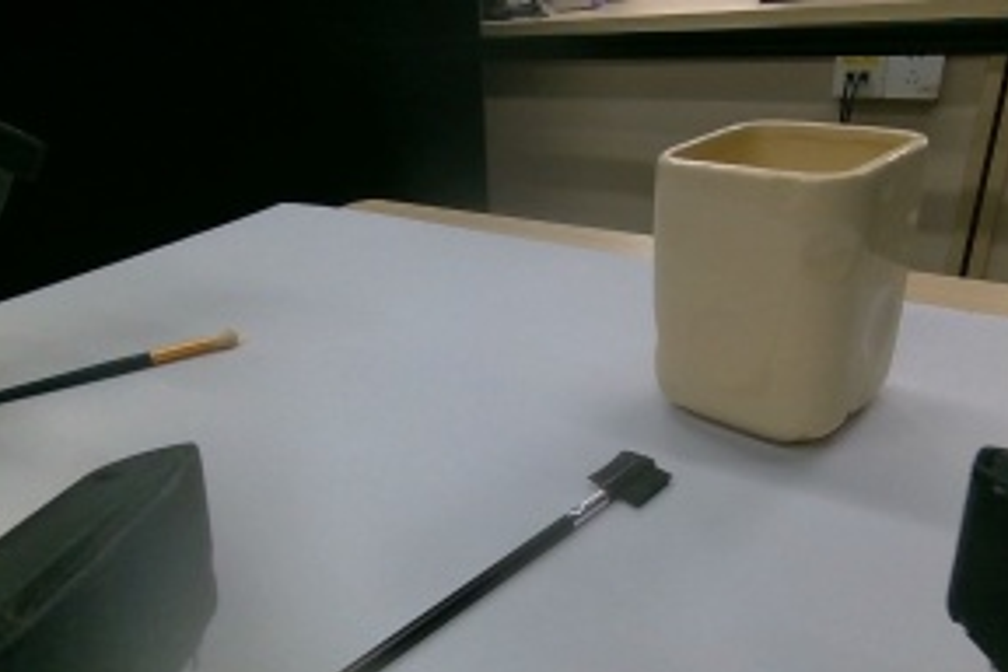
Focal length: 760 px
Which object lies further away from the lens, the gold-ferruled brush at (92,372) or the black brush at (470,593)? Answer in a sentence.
The gold-ferruled brush is deeper.
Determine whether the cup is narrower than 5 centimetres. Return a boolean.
false
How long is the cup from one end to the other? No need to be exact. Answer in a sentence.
That's around 14 centimetres.
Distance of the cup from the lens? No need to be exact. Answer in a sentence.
Its depth is about 27 centimetres.
